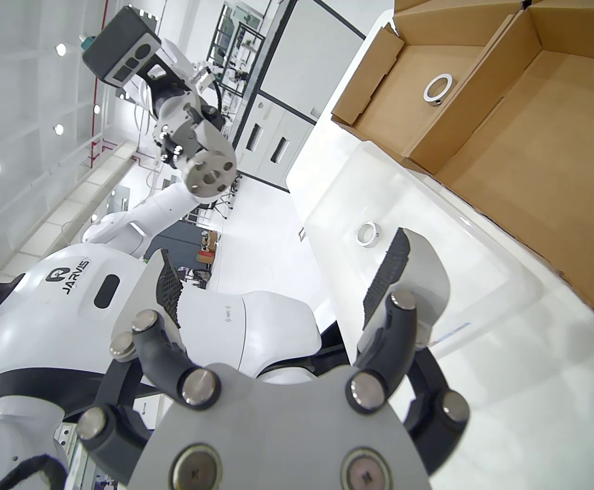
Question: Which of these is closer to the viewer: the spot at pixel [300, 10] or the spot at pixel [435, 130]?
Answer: spot at pixel [435, 130]

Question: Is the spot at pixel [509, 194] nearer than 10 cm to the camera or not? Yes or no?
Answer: no

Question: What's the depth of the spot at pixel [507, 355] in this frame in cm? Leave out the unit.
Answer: 20.7

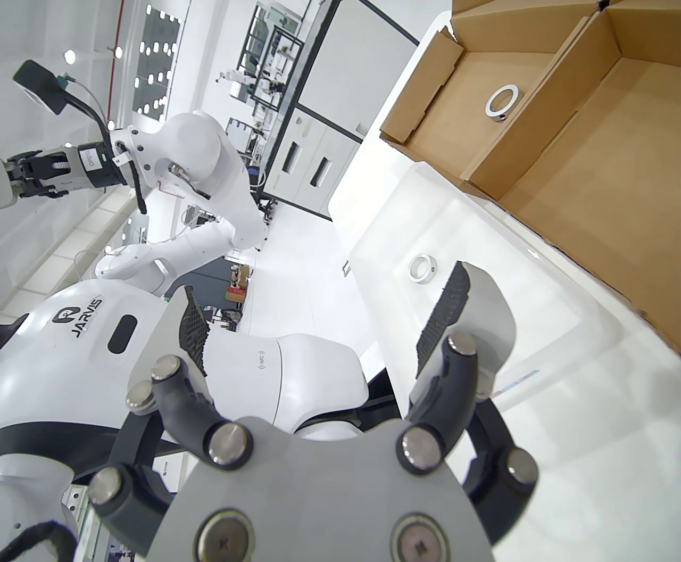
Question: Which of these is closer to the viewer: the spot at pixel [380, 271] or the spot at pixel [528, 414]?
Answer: spot at pixel [528, 414]

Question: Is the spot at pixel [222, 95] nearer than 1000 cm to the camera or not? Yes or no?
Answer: yes

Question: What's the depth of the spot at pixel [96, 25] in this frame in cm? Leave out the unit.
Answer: 379.9

